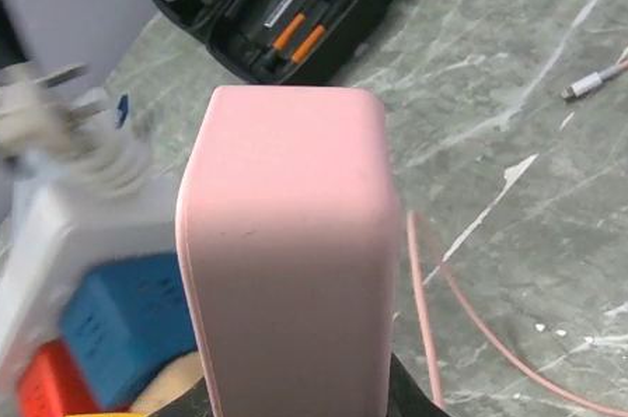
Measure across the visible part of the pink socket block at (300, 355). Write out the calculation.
Physical span ~ 2.7 cm
Edges: (201, 355), (388, 355)
Span in the image = 388 - 201 = 187 px
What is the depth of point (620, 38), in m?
0.33
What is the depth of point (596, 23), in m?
0.34
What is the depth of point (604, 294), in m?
0.29
